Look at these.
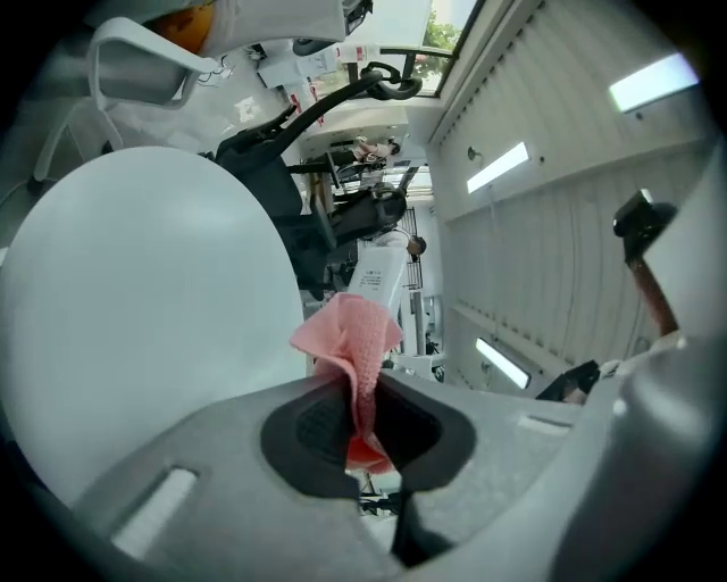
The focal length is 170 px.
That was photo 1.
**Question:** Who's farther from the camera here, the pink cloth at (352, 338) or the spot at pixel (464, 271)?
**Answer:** the spot at pixel (464, 271)

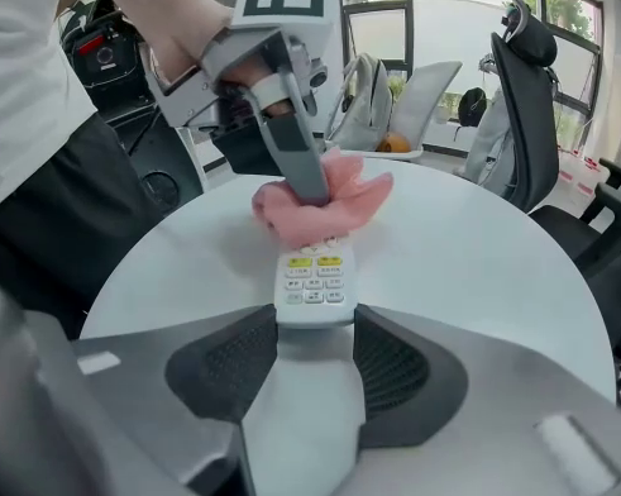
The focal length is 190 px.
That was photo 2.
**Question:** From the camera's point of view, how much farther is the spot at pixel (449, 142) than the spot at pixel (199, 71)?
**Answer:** 1780 mm

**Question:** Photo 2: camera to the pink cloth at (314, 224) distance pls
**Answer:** 134 mm

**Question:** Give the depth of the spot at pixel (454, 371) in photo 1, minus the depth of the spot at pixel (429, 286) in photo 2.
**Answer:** 3659 mm

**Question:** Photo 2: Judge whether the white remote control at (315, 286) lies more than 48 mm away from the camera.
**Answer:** yes

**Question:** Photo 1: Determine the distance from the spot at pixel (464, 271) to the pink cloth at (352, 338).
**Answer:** 3779 mm

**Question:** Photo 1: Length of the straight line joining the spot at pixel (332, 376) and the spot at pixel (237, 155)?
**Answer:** 748 mm

